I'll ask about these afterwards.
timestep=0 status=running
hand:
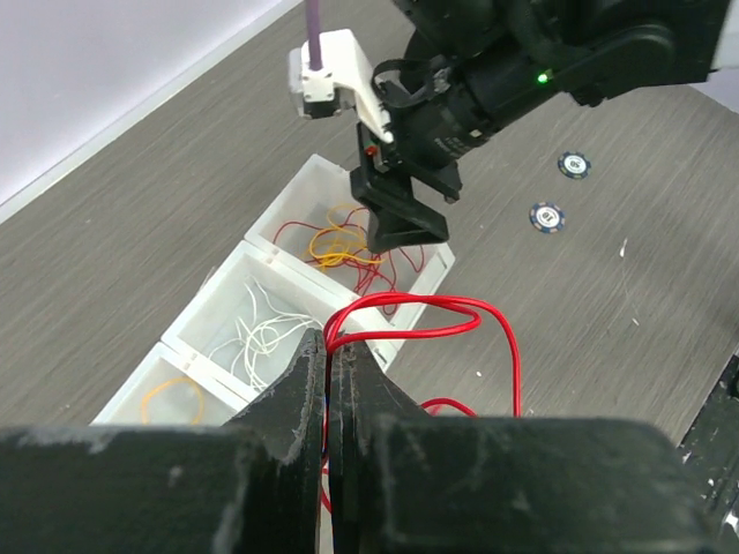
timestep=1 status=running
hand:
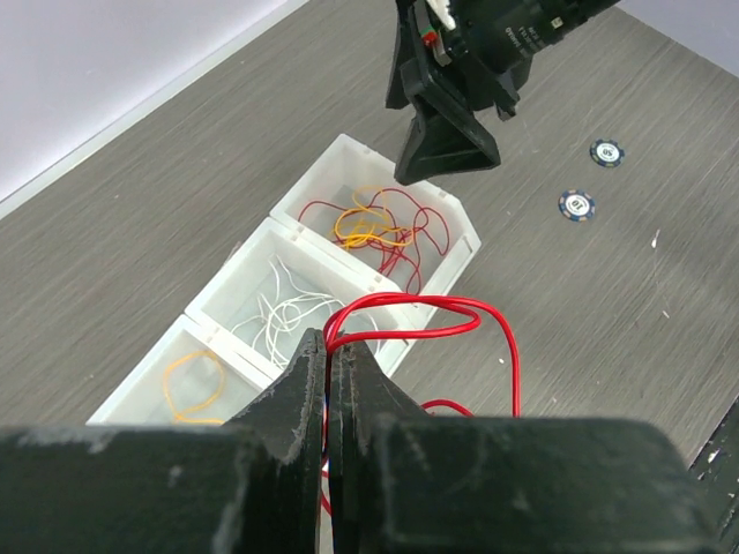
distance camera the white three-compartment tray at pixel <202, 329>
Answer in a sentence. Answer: The white three-compartment tray at pixel <202, 329> has a depth from the camera of 0.432 m.
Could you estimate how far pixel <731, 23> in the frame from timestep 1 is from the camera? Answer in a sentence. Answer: The estimated depth of pixel <731, 23> in the frame from timestep 1 from the camera is 0.666 m.
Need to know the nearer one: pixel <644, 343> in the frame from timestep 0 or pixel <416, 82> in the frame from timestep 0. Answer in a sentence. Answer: In the comparison between pixel <644, 343> in the frame from timestep 0 and pixel <416, 82> in the frame from timestep 0, the closer to the camera is pixel <416, 82> in the frame from timestep 0.
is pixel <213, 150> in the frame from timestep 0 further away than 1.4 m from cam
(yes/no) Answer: No.
